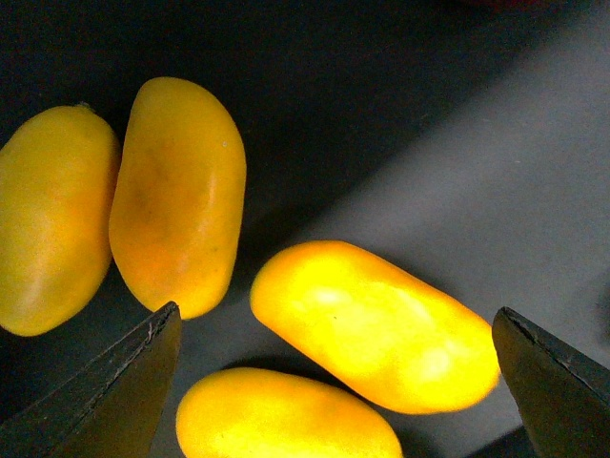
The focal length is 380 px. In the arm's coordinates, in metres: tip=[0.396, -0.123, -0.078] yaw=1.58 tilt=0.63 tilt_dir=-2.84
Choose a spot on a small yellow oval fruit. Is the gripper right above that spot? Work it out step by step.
Small yellow oval fruit: at (242, 412)
Where the gripper would land: (354, 298)
Gap right in the image ≈ -0.050 m
Gap up in the image ≈ -0.054 m
Image right, in the arm's axes = (cos(yaw), sin(yaw)) = (cos(1.58), sin(1.58)) = (-0.009, 1.000)
Image up, in the arm's axes = (-sin(yaw), cos(yaw)) = (-1.000, -0.009)
Move = gap right · image right + gap up · image up = -0.050 · (-0.009, 1.000) + (-0.054) · (-1.000, -0.009) = (0.054, -0.050) m
Target = tip + move = (0.396, -0.123) + (0.054, -0.050) = (0.450, -0.173) m
Length of the move = √(0.054² + (-0.050)²) = 0.074 m
Lined up (within 0.02 m)? 0.074 ≥ 0.02, so no
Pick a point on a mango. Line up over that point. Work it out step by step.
Mango: at (181, 186)
Where the gripper would land: (354, 298)
Gap right in the image ≈ -0.074 m
Gap up in the image ≈ 0.048 m
Image right, in the arm's axes = (cos(yaw), sin(yaw)) = (cos(1.58), sin(1.58)) = (-0.009, 1.000)
Image up, in the arm's axes = (-sin(yaw), cos(yaw)) = (-1.000, -0.009)
Move = gap right · image right + gap up · image up = -0.074 · (-0.009, 1.000) + 0.048 · (-1.000, -0.009) = (-0.047, -0.074) m
Target = tip + move = (0.396, -0.123) + (-0.047, -0.074) = (0.349, -0.197) m
Length of the move = √((-0.047)² + (-0.074)²) = 0.088 m
Lined up before moving (within 0.02 m)? 0.088 ≥ 0.02, so no
